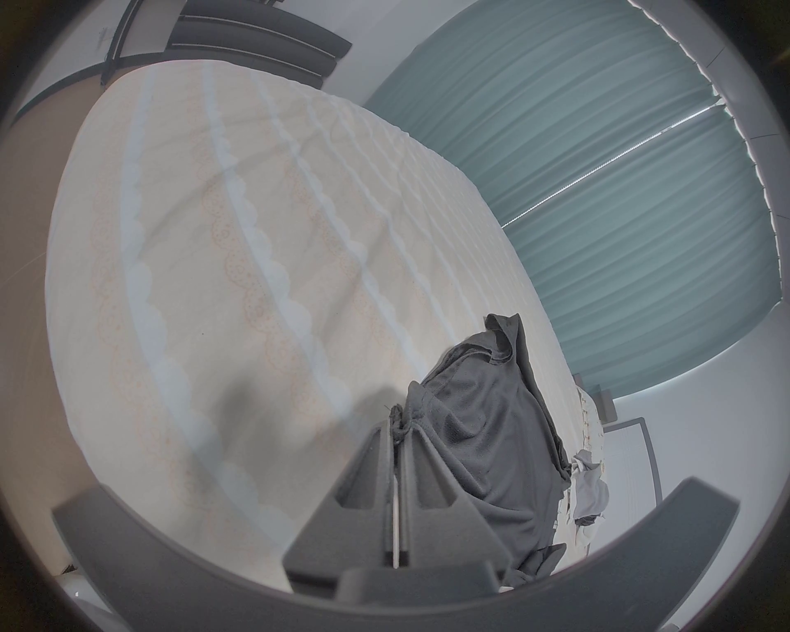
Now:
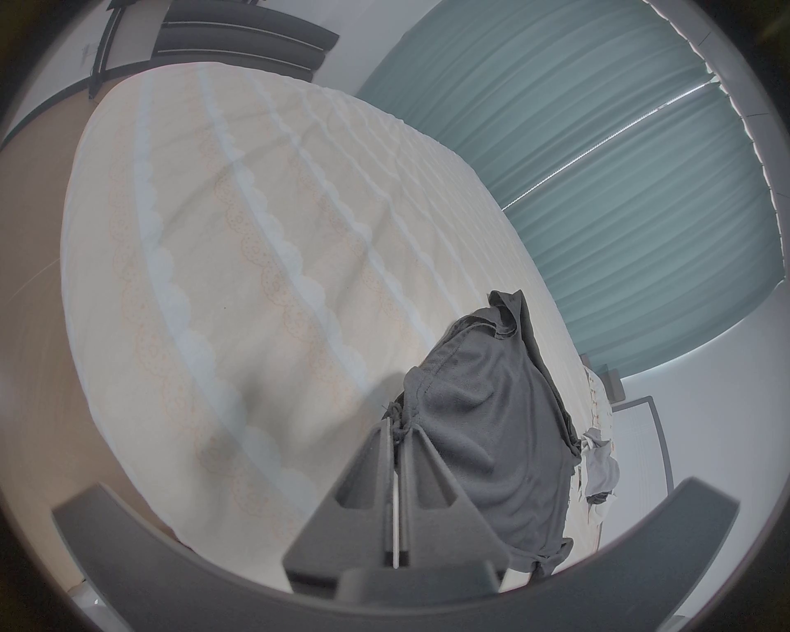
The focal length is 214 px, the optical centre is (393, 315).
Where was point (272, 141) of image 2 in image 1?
[269, 148]
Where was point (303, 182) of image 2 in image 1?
[298, 195]
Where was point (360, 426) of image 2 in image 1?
[342, 463]
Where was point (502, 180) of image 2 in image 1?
[504, 197]
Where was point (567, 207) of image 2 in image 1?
[567, 228]
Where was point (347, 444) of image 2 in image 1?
[328, 482]
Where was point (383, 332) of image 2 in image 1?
[372, 362]
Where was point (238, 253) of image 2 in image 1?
[220, 272]
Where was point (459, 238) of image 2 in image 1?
[458, 258]
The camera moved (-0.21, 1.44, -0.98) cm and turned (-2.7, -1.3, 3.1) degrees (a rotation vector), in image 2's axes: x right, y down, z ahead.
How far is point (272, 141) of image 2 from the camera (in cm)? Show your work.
Match in image 1: (269, 148)
Lens distortion: too large to triangulate
Estimated depth: about 15.4 cm
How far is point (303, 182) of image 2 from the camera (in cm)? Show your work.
Match in image 1: (298, 195)
Lens distortion: too large to triangulate
Estimated depth: about 16.7 cm
